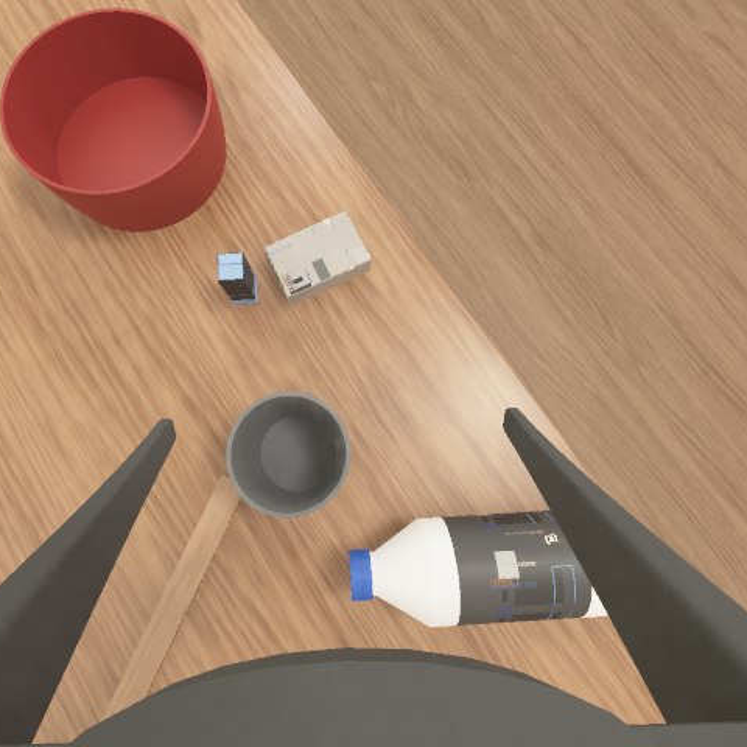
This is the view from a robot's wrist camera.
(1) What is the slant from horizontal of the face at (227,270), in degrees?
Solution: 0
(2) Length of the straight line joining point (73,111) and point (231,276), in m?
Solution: 0.226
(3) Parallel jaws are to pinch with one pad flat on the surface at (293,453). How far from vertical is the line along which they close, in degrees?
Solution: 0
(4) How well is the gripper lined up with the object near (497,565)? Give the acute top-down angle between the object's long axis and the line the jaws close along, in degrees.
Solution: 2
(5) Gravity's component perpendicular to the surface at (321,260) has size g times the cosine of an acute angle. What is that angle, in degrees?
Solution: 0
